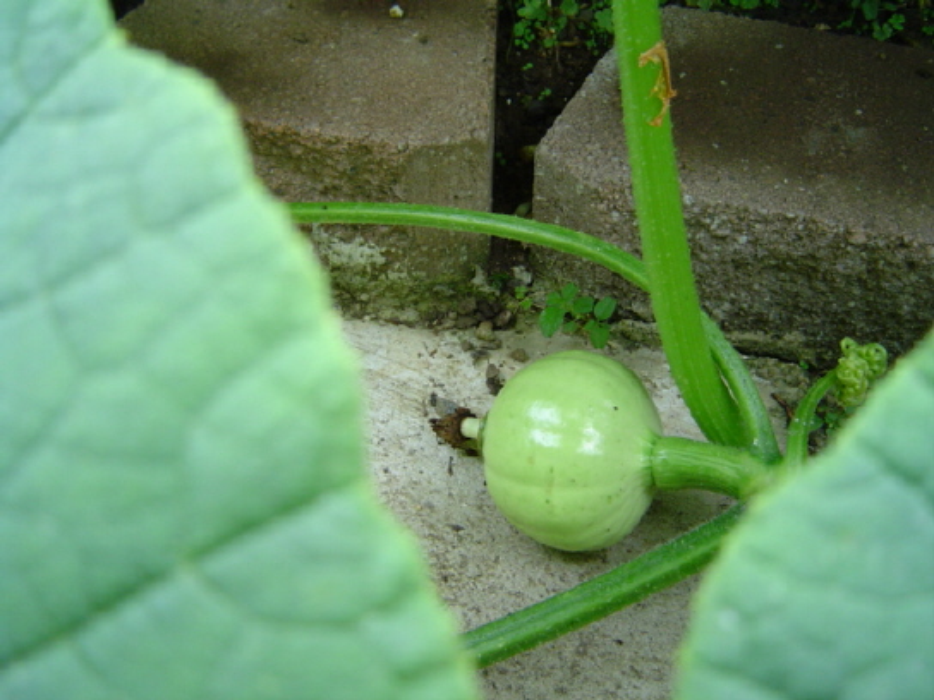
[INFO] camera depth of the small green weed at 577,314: 67 centimeters
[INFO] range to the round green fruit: 54 centimeters
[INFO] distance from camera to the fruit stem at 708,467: 54 centimeters
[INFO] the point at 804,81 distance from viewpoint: 66 centimeters
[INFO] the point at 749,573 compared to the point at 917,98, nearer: the point at 749,573
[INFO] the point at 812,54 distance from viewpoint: 68 centimeters
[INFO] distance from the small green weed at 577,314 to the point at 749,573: 36 centimeters
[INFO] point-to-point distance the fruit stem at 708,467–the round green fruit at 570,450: 5 centimeters
